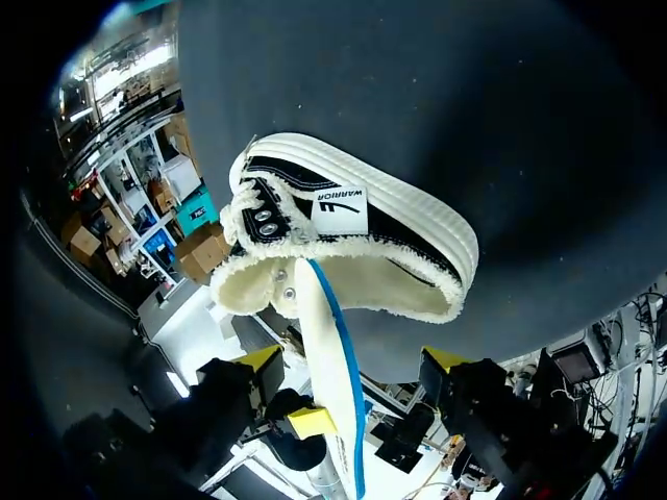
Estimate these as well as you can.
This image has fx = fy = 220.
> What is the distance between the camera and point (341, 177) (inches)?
Approx. 5.6 in
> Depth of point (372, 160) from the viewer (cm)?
Approx. 15.0 cm
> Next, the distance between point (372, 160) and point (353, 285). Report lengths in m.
Approx. 0.096 m
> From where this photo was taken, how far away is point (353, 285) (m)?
Approx. 0.167 m
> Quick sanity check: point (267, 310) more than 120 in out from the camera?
No
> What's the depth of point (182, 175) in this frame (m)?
Approx. 1.090 m
